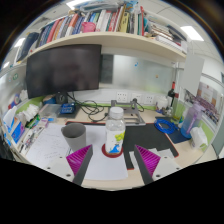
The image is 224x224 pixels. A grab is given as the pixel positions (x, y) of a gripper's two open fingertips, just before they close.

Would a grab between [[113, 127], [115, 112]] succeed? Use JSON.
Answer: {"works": true}

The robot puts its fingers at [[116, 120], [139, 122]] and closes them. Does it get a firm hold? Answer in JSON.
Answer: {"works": false, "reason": "finger_hits_object"}

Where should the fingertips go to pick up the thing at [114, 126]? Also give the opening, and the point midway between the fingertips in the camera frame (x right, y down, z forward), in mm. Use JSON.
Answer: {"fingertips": [[103, 118], [127, 120]], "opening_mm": 70, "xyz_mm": [10, 24, 258]}

